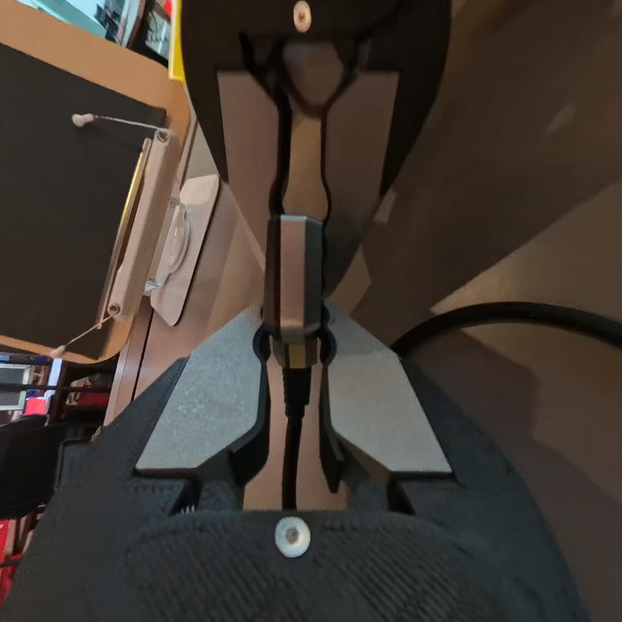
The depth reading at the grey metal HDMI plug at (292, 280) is 9.1 cm.
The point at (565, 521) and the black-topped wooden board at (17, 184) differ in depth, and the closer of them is the point at (565, 521).
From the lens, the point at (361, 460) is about 6.5 cm away.
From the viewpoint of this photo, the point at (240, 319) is 11.3 cm away.
